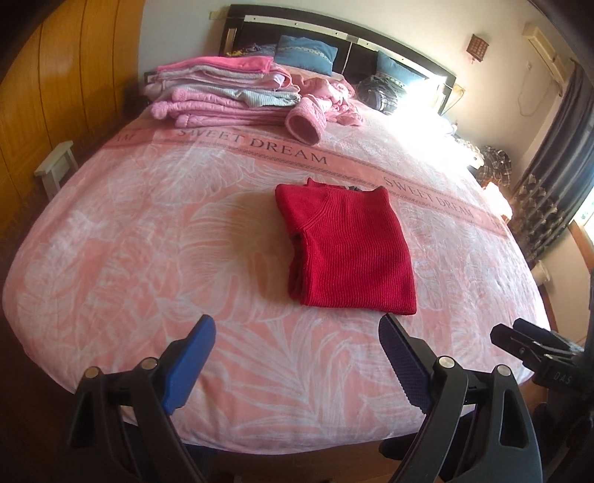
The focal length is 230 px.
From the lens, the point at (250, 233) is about 356 mm away.
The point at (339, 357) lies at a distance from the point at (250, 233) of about 227 mm.
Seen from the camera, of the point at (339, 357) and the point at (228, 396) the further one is the point at (339, 357).
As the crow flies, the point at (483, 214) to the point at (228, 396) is 1024 mm.
